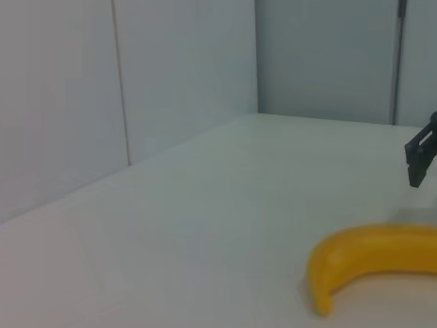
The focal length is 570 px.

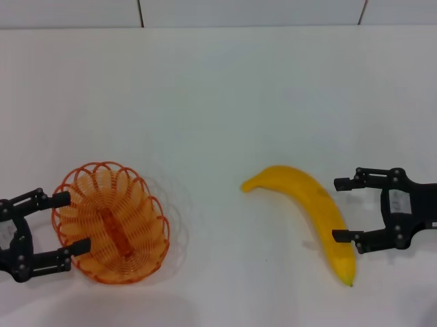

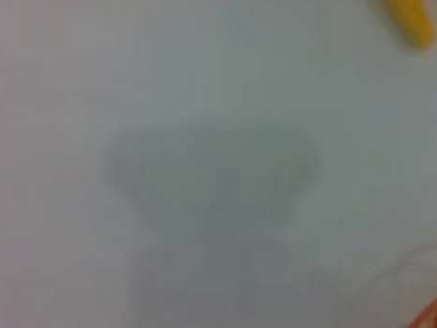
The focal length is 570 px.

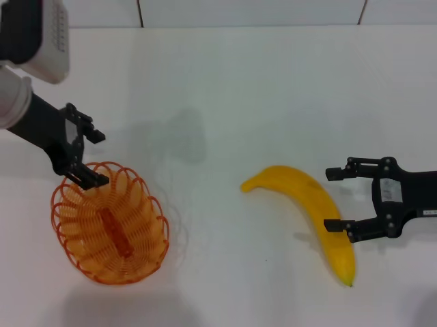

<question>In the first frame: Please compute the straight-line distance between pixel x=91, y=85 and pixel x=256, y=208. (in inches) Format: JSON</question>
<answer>{"value_in": 9.4}</answer>
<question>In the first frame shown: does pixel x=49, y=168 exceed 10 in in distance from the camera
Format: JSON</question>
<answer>{"value": true}</answer>
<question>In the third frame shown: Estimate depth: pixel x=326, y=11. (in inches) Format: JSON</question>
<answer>{"value_in": 13.0}</answer>
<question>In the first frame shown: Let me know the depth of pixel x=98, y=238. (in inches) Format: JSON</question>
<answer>{"value_in": 21.4}</answer>
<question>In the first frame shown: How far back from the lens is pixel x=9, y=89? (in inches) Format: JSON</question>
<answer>{"value_in": 22.4}</answer>
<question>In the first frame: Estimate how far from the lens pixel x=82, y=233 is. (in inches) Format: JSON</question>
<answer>{"value_in": 21.8}</answer>
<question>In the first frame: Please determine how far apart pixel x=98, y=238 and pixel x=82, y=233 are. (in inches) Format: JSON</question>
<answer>{"value_in": 0.8}</answer>
